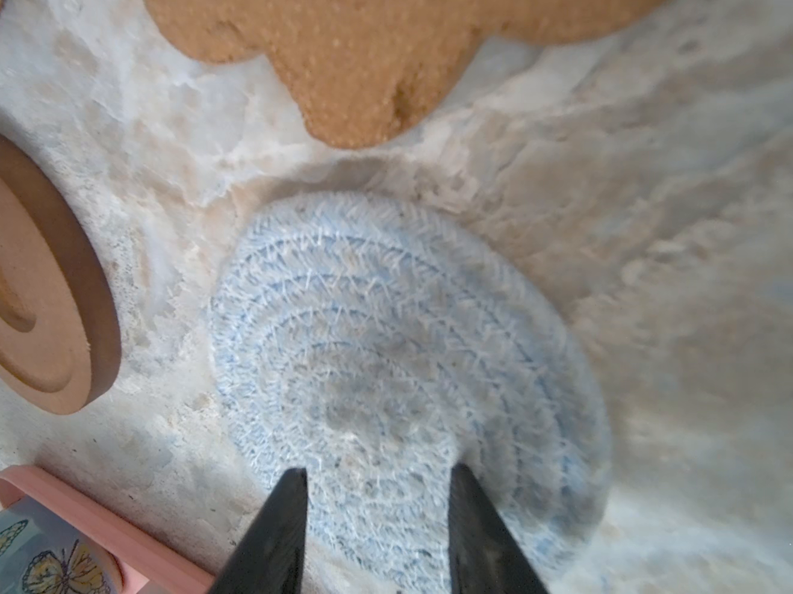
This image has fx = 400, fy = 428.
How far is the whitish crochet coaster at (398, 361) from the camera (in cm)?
8.9
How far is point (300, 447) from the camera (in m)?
0.114
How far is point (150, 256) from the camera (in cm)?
12.2
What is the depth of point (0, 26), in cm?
11.3
